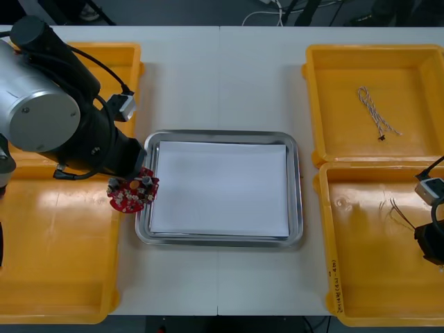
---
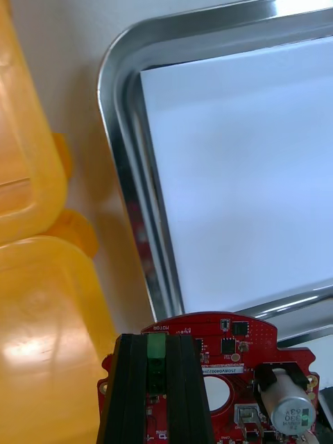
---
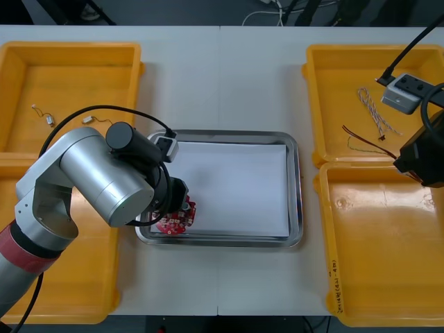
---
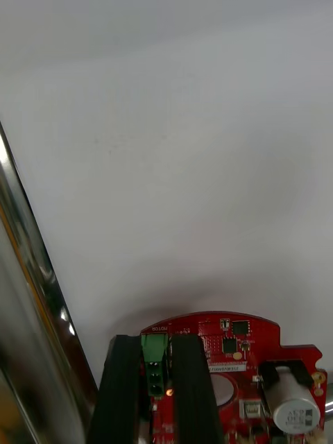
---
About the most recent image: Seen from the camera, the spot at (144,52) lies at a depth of 4 inches.
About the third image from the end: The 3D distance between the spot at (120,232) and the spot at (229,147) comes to 4 inches.
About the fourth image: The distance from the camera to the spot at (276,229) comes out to 5 inches.
